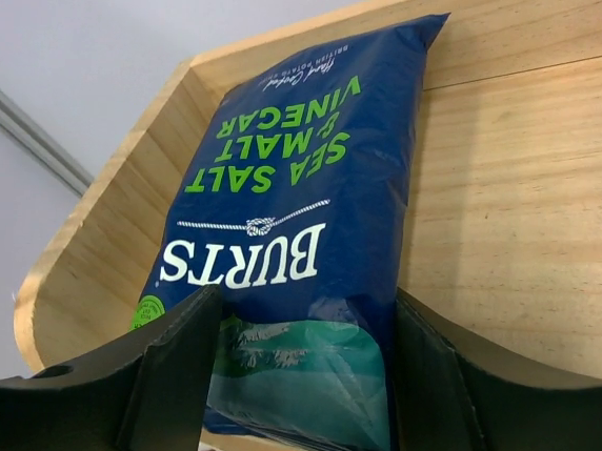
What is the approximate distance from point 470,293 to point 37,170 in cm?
65.2

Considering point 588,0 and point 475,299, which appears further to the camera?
point 588,0

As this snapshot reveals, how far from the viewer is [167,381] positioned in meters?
0.090

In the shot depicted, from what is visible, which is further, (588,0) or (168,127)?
(168,127)

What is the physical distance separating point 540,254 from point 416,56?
93 millimetres

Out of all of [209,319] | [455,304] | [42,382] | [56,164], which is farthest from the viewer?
[56,164]

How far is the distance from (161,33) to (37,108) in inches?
10.18

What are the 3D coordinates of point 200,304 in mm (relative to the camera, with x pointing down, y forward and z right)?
(23, 121, -30)

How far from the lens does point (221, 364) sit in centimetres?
12.8

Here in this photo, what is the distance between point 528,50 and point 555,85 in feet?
0.072

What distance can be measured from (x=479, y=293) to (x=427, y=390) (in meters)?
0.070

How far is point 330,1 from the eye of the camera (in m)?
0.357

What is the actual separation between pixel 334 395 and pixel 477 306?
0.237 ft

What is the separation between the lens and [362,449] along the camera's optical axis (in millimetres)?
97

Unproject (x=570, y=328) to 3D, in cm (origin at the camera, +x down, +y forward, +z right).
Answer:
(3.3, 12.9, 8.7)

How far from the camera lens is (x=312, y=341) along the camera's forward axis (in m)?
0.109

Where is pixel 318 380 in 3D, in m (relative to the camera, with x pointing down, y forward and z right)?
(0.040, 0.104, 0.004)

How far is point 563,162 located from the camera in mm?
168

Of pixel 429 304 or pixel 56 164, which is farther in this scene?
pixel 56 164

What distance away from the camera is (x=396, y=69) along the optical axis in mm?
163

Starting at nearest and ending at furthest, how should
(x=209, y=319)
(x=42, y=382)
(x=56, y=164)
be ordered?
1. (x=42, y=382)
2. (x=209, y=319)
3. (x=56, y=164)

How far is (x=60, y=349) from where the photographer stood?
0.177 meters

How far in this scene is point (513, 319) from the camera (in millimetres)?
138
